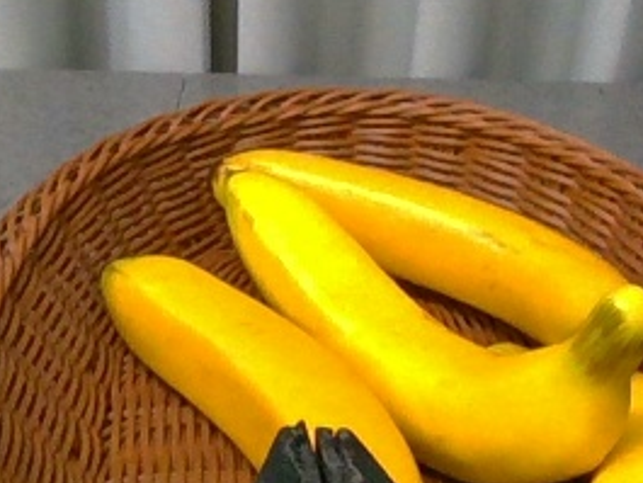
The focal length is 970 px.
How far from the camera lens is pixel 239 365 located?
1.028 feet

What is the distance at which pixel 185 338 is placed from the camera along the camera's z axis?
0.327 meters

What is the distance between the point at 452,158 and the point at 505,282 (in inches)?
3.18

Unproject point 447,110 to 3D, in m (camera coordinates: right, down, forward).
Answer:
(0.054, -0.057, 0.430)

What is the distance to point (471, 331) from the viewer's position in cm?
39.2

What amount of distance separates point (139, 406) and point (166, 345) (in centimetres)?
2.6

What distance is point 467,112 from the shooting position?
1.407 feet

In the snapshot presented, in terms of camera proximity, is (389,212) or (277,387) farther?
(389,212)

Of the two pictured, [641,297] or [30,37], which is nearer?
[641,297]

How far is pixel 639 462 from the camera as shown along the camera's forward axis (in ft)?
0.954

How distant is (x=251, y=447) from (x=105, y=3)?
0.428m

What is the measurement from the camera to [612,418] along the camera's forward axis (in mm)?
288

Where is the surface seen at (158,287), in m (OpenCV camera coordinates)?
(-0.058, 0.016, 0.340)

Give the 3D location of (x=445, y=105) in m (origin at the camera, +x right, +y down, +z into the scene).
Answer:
(0.053, -0.060, 0.435)

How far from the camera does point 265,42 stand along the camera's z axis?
25.54 inches

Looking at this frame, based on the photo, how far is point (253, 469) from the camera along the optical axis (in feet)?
1.053

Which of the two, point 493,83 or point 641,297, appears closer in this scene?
point 641,297

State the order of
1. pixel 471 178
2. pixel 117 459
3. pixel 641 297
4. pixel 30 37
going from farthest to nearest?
1. pixel 30 37
2. pixel 471 178
3. pixel 117 459
4. pixel 641 297

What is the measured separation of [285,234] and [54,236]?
0.282ft

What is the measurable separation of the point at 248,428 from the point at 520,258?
12.5 centimetres

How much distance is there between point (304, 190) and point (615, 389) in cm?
16.1

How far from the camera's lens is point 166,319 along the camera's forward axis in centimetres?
33.1

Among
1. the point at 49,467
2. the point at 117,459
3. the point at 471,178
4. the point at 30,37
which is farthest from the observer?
the point at 30,37
